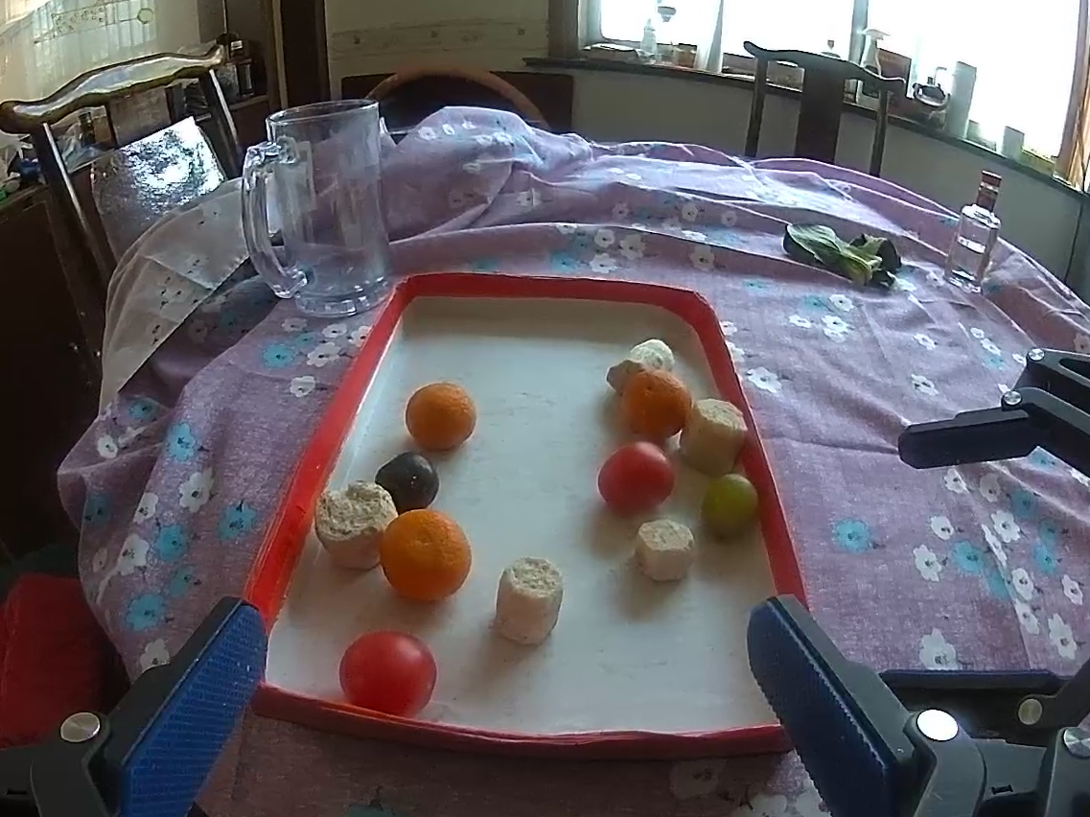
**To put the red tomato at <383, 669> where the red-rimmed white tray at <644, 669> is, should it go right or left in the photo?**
Right.

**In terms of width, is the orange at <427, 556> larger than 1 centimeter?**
Yes.

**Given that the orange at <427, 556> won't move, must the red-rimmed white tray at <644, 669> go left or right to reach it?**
Left.

